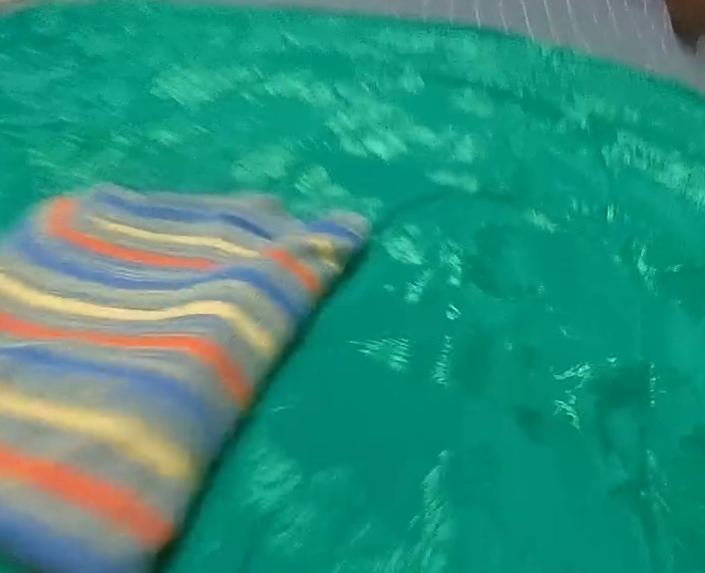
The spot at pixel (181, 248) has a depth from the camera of 36cm.
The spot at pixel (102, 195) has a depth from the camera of 40cm.
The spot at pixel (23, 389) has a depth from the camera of 25cm.
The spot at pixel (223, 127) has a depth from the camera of 51cm.
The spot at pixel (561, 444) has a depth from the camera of 26cm.
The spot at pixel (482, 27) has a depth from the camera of 92cm.
